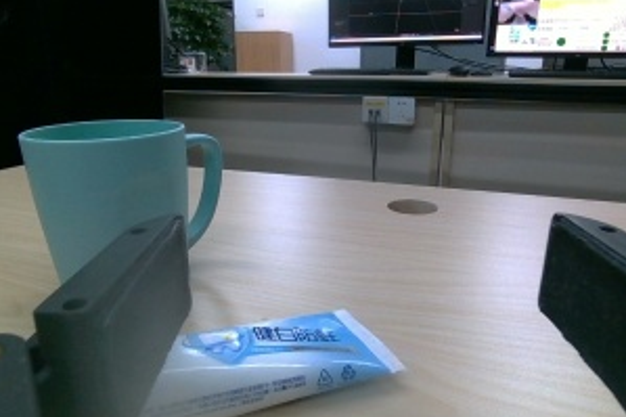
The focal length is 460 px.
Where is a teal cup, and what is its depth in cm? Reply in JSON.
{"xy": [105, 166], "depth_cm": 22.6}
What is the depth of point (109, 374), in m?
0.065
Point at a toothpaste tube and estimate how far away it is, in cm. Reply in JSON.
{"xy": [248, 367], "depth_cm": 18.0}
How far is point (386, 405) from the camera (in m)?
0.192
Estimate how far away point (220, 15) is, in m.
2.371
